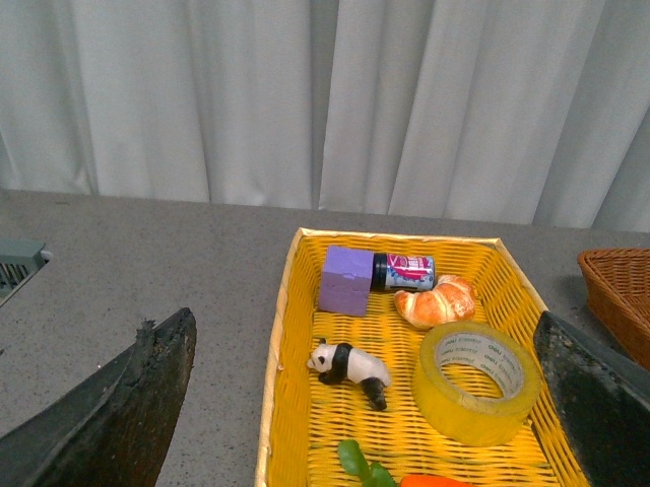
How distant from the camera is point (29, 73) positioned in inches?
24.38

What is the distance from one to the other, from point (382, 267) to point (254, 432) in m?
0.247

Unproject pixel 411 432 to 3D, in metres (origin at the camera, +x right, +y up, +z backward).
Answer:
(0.081, -0.170, -0.374)

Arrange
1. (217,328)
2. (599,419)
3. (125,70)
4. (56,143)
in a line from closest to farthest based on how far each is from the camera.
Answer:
(599,419)
(217,328)
(125,70)
(56,143)

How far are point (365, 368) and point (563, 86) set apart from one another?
532 millimetres

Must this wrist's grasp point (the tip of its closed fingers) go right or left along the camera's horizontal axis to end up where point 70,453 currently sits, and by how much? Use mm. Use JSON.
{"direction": "left", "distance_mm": 47}

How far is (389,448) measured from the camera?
35.8 centimetres

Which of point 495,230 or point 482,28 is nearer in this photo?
point 482,28

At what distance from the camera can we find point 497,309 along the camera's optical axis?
1.624 feet

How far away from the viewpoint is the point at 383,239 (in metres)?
0.551

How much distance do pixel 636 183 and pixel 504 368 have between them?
51.8 centimetres

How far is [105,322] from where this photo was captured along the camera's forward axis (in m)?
0.473

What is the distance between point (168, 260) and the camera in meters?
0.581

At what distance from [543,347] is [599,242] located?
2.416 feet

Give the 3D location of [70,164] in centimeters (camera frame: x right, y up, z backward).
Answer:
(-44.5, 14.9, -70.5)

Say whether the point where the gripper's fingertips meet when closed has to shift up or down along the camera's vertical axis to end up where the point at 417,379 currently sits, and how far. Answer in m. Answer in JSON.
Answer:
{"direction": "down", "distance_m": 0.105}

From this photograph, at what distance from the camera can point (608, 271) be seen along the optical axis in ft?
1.795

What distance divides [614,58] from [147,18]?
684mm

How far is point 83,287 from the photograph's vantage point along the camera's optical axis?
1.715 ft

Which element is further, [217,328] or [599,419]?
[217,328]

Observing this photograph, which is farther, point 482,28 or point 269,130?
point 269,130

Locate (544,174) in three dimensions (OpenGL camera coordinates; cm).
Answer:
(37.6, 12.9, -68.6)

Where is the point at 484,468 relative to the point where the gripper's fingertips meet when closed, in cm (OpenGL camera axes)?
(12.9, -17.2, -24.8)

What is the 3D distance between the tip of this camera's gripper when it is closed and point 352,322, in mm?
393

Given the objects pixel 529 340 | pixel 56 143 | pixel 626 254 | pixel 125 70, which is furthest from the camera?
pixel 56 143

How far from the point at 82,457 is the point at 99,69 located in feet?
2.303

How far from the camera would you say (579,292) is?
574 millimetres
